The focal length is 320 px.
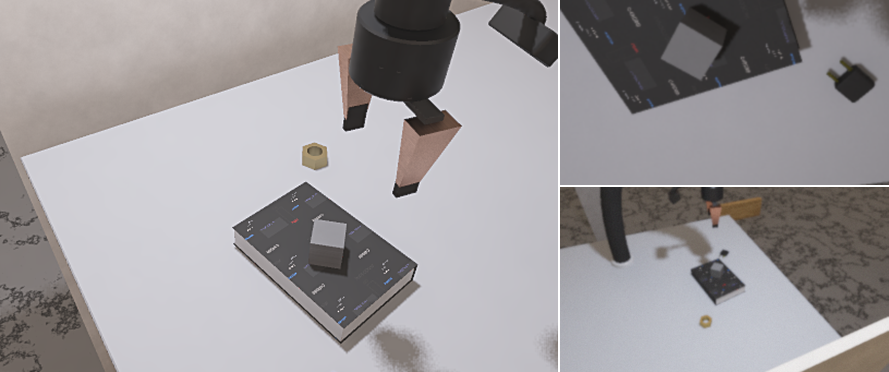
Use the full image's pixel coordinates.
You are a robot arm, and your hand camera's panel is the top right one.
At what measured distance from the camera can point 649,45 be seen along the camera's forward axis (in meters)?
0.327

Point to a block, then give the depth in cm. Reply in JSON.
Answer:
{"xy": [695, 44], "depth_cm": 27.7}

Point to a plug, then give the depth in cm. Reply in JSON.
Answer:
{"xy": [852, 82], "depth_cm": 34.1}

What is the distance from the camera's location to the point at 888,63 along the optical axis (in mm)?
342

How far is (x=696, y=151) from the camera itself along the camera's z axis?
17.31 inches

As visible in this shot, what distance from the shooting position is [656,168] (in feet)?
1.523

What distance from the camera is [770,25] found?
0.989 feet
